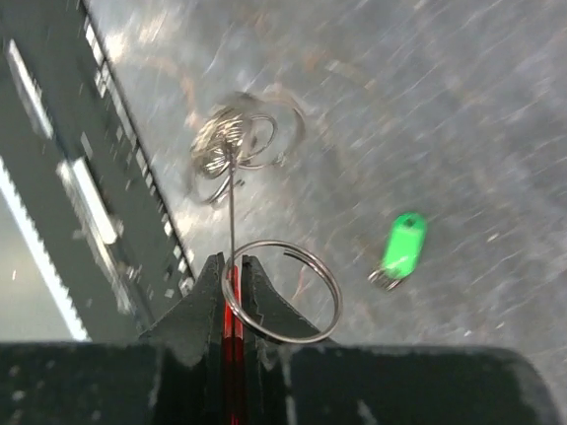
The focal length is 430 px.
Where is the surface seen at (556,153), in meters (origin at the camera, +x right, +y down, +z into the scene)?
(0.181, -0.039, 0.303)

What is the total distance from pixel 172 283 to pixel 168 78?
163 mm

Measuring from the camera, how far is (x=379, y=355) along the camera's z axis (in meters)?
0.034

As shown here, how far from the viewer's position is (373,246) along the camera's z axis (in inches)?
12.96

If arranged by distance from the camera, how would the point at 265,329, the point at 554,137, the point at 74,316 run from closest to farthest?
the point at 265,329, the point at 554,137, the point at 74,316

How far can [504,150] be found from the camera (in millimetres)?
304

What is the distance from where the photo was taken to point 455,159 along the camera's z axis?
1.009 ft

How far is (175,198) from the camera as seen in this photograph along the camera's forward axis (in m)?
0.327

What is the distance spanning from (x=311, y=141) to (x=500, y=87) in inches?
4.98

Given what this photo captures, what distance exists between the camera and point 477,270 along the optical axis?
0.330m

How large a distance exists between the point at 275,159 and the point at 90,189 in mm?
151

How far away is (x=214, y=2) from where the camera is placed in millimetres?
286

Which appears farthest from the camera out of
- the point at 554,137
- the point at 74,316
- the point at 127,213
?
the point at 74,316

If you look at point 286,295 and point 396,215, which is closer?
point 396,215

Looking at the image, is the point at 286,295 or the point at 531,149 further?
the point at 286,295

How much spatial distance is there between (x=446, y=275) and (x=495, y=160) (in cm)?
9.0

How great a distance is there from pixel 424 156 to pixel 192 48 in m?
0.179

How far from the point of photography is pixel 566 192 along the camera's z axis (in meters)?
0.311

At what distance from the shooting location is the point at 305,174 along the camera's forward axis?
12.44 inches

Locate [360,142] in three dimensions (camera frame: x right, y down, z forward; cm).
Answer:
(5.3, -4.9, 30.7)

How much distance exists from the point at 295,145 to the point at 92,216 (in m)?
0.173

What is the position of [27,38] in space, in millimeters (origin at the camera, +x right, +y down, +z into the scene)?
(-189, -128, 295)

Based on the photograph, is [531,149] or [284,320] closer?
[284,320]
